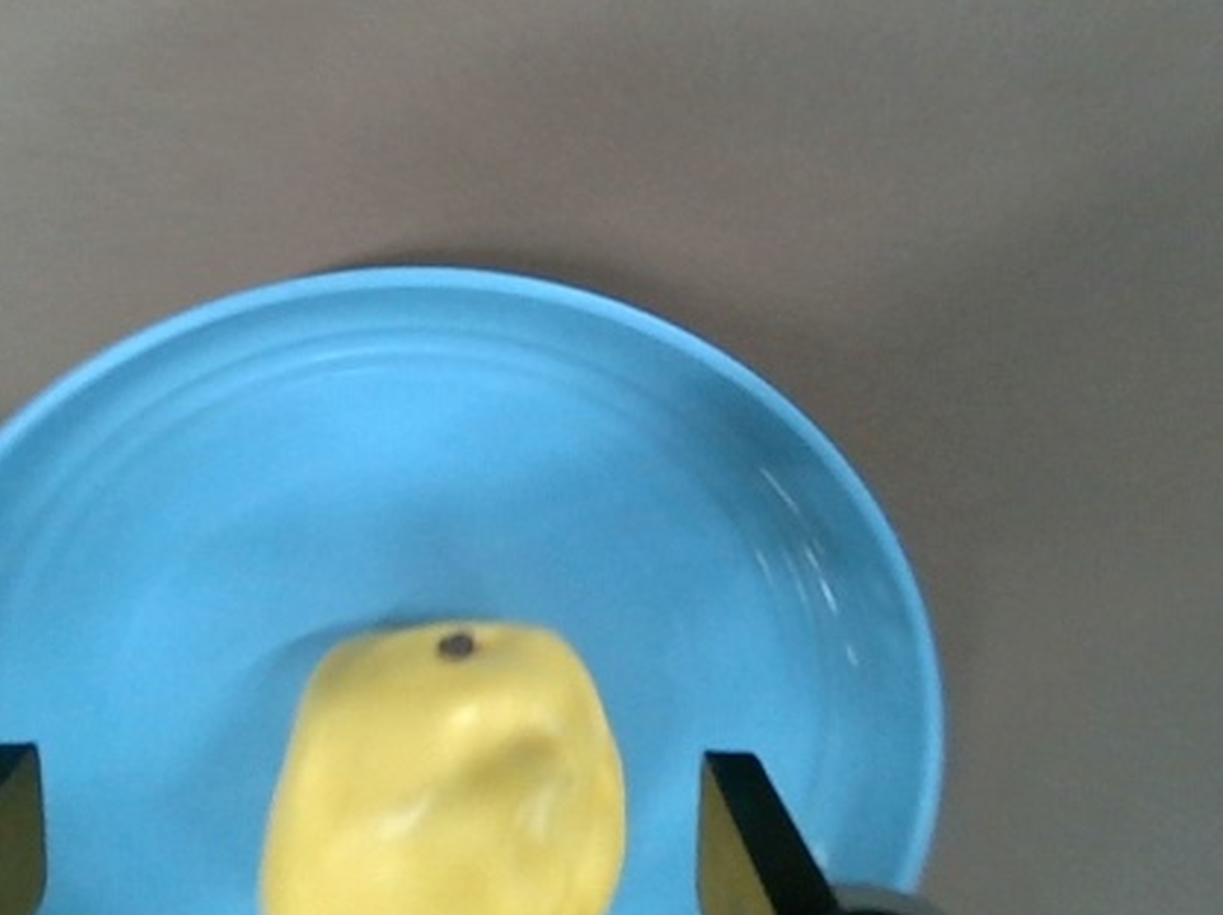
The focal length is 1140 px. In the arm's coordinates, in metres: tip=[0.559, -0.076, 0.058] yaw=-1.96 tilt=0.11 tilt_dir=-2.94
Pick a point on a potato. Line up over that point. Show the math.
Potato: pixel (441, 834)
Where the gripper would land: (379, 694)
Error right in the picture ≈ 0.009 m
Error up in the picture ≈ -0.018 m
Picture right, in the arm's axes = (cos(yaw), sin(yaw)) = (cos(-1.96), sin(-1.96)) = (-0.379, -0.925)
Picture up, in the arm's axes = (-sin(yaw), cos(yaw)) = (0.925, -0.379)
Move = error right · picture right + error up · picture up = 0.009 · (-0.379, -0.925) + (-0.018) · (0.925, -0.379) = (-0.020, -0.002) m
New position = tip + move = (0.559, -0.076) + (-0.020, -0.002) = (0.539, -0.078) m
Distance to move = √((-0.020)² + (-0.002)²) = 0.02010 m
Lined up before the move (within 0.02 m)? 0.02010 ≥ 0.02, so no
